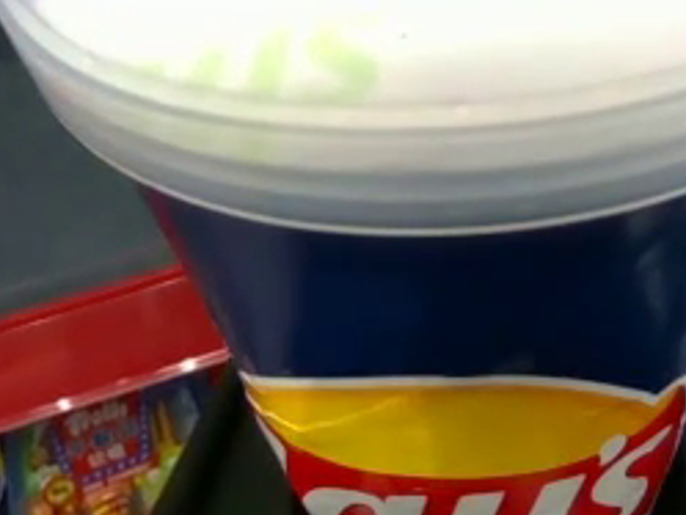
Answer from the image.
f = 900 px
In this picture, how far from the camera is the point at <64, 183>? The range from the camera to the point at <64, 183> is 0.354 meters.
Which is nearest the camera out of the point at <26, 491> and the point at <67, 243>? Of the two, the point at <26, 491> and the point at <67, 243>, the one nearest the camera is the point at <67, 243>.
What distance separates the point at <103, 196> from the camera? The depth of the point at <103, 196> is 0.346 meters.
